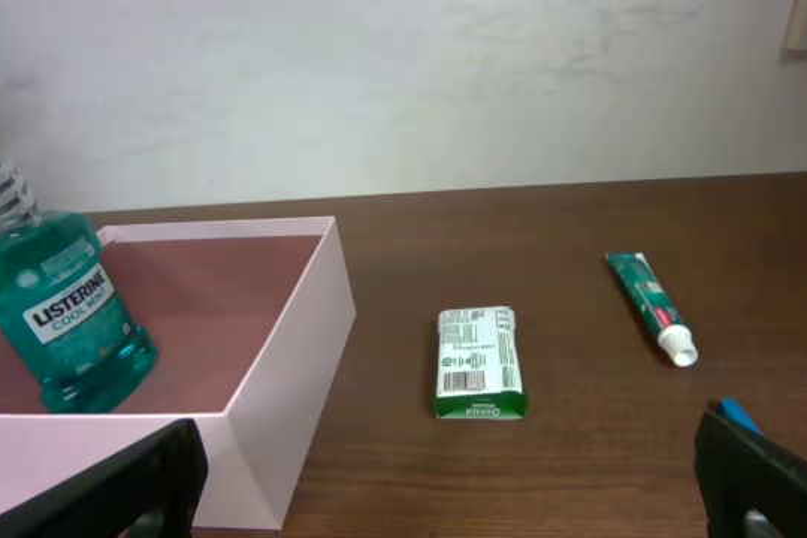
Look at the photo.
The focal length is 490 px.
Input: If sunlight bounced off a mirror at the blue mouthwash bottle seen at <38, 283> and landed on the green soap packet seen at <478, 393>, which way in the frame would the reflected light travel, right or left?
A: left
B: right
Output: B
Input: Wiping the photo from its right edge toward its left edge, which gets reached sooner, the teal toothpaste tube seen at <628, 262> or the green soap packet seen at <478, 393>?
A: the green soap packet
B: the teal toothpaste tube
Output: B
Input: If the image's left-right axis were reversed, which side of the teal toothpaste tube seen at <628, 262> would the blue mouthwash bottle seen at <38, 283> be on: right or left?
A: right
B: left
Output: A
